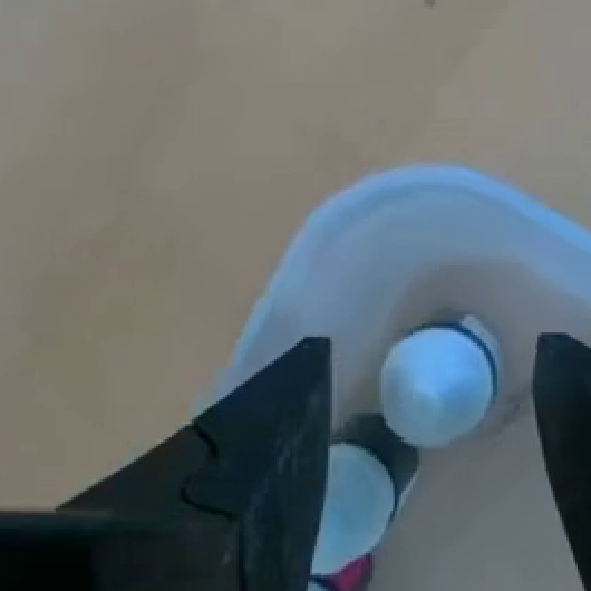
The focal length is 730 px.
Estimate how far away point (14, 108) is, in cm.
17.1
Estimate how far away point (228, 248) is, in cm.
15.9
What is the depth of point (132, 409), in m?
0.16
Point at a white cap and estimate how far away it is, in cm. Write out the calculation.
Pixel: (438, 371)
Opposite edges: (438, 326), (438, 447)
Apparent span = 447 − 326 = 121 px
Actual span ≈ 1.9 cm
Depth = focal length × actual span / apparent span = 730 × 1.9 / 121 = 11.5 cm
